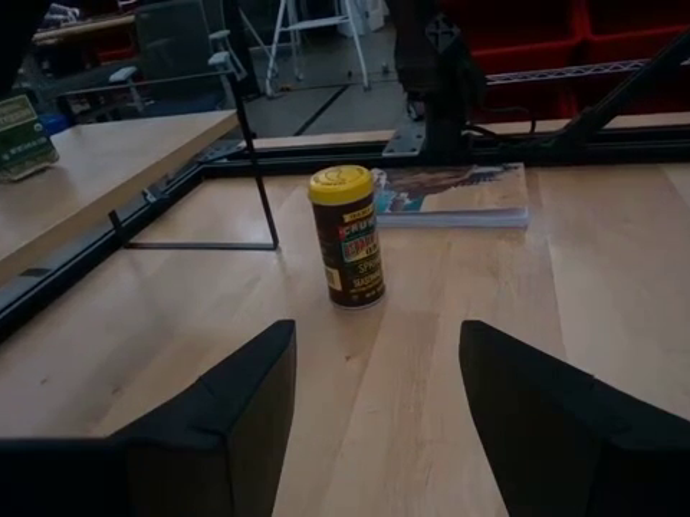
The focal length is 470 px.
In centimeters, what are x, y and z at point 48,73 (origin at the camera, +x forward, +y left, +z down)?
(310.5, 201.5, -125.4)

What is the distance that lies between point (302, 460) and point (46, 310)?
0.342m

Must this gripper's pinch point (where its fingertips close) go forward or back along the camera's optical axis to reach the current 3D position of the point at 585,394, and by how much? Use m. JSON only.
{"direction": "back", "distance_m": 0.040}

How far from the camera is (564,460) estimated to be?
0.218 feet

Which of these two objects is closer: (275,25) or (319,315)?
(319,315)

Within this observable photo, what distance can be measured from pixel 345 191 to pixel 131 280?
0.913ft

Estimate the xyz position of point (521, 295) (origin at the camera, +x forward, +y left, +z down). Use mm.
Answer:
(372, -140, 29)

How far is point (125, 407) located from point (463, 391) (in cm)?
23.6

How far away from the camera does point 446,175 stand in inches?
22.19

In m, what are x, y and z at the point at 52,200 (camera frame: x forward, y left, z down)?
(0.288, 0.184, -0.037)

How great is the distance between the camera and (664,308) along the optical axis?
335mm

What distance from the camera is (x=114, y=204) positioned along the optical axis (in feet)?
0.952

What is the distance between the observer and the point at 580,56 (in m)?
1.607

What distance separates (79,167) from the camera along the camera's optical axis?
34.2 centimetres

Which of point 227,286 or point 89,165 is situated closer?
point 89,165

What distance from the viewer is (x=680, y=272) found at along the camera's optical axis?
365mm

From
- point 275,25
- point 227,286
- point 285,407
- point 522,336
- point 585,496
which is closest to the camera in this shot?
point 585,496

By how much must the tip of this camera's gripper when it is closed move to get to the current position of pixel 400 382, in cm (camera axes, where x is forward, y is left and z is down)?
(20.2, -2.9, 6.3)

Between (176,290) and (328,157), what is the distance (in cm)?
31.2

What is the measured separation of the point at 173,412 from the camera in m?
0.063

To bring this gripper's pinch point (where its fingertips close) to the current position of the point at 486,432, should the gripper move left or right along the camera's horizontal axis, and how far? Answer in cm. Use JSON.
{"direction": "right", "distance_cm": 2.0}

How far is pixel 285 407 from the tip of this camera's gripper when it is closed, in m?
0.029

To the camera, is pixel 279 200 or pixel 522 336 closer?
pixel 522 336

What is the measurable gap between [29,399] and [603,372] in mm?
410

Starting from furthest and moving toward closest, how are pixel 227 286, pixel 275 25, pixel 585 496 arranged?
pixel 275 25, pixel 227 286, pixel 585 496

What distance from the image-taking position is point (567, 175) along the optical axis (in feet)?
1.767

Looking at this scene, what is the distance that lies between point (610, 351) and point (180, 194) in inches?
22.58
